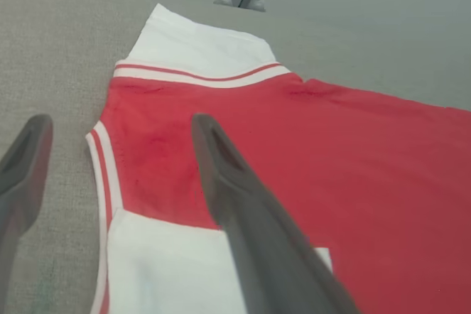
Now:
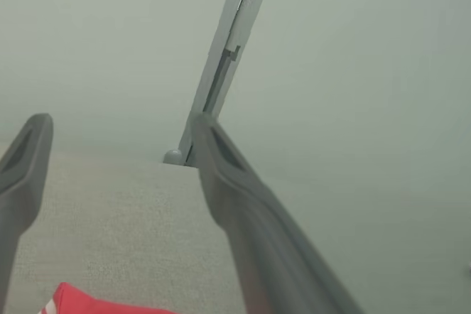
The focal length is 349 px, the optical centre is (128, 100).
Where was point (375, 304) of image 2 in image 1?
[451, 153]
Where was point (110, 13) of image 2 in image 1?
out of view
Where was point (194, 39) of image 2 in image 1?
out of view
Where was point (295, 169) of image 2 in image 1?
[358, 24]
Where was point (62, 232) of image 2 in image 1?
[116, 61]
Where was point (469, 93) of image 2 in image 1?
out of view
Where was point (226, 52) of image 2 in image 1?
out of view
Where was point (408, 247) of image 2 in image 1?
out of view
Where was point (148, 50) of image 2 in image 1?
out of view
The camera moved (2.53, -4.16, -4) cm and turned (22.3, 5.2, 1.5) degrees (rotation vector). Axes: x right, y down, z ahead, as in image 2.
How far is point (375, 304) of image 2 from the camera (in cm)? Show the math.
In image 1: (451, 153)
Lens distortion: too large to triangulate
Depth by eye ≈ 32.7 cm
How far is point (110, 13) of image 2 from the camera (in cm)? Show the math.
In image 1: out of view, so can't triangulate
Depth by eye ≈ 66.9 cm
